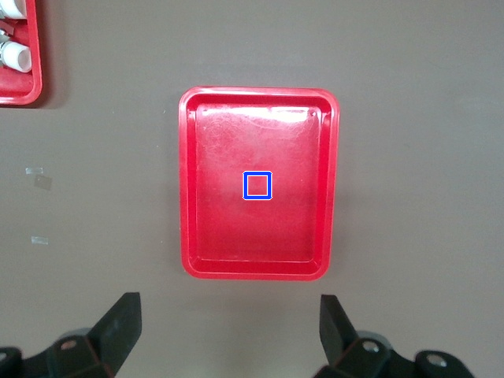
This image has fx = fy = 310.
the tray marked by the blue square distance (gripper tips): 39 centimeters
